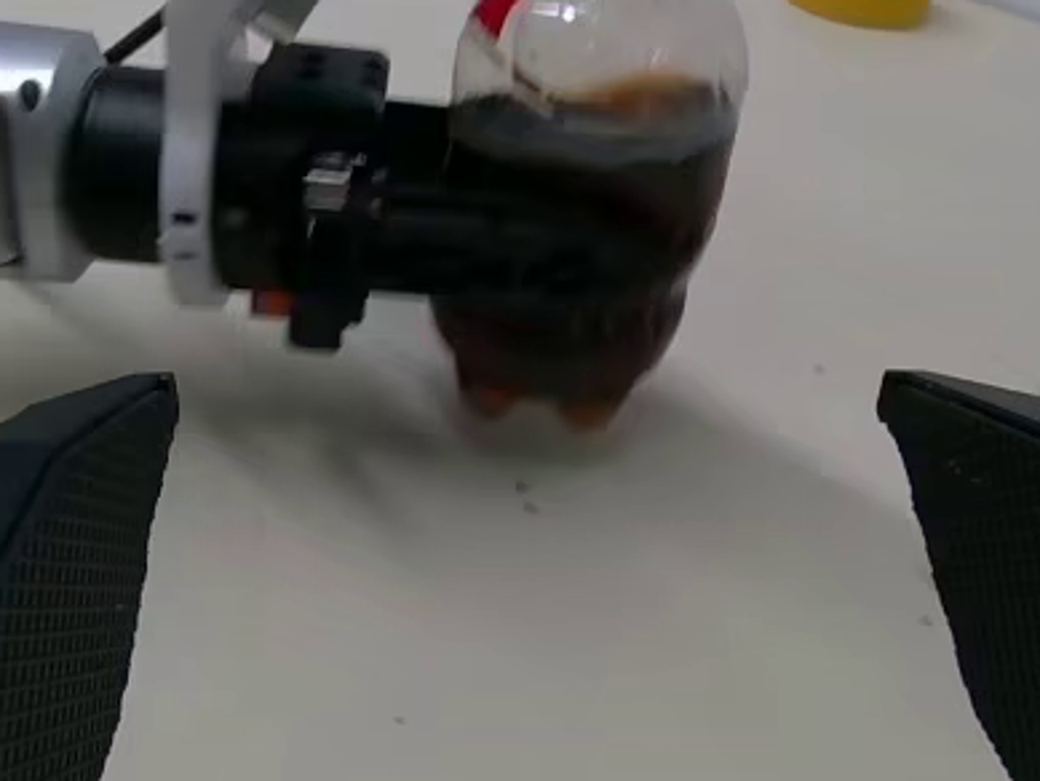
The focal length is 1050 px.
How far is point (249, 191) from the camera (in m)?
0.23
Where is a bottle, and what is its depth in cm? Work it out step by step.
Pixel: (600, 65)
Opposite edges: (454, 68), (738, 107)
Apparent size = sqrt((738 - 454)^2 + (107 - 68)^2) = 287 px
Actual size: about 6.3 cm
Depth = focal length * actual size / apparent size = 1050 * 6.3 / 287 = 23.0 cm
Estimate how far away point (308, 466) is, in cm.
26.9
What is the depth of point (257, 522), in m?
0.25
